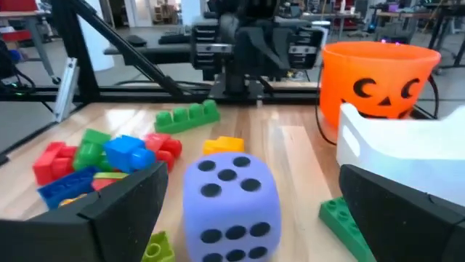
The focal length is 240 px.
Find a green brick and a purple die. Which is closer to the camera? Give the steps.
Green brick: pixel (196, 116), depth: about 45.2 cm
Purple die: pixel (231, 199), depth: about 17.7 cm
Comparison: 17.7 < 45.2
Closer: purple die
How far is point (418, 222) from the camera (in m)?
0.067
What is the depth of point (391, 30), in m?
4.286
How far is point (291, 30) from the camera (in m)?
0.320
